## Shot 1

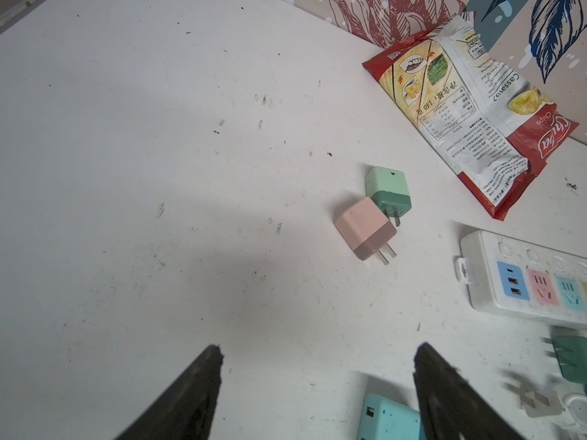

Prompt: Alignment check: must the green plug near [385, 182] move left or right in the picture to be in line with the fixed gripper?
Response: left

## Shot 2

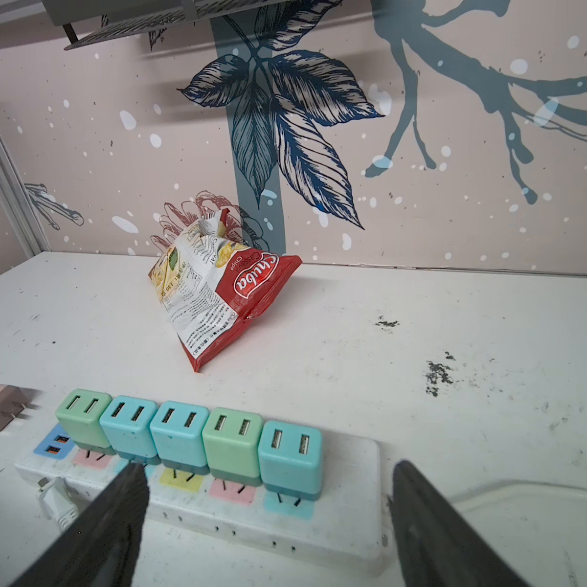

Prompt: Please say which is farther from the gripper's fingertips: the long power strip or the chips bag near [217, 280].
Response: the chips bag

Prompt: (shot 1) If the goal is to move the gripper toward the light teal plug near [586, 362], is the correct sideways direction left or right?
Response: right

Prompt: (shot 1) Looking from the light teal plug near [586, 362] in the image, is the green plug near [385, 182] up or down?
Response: up

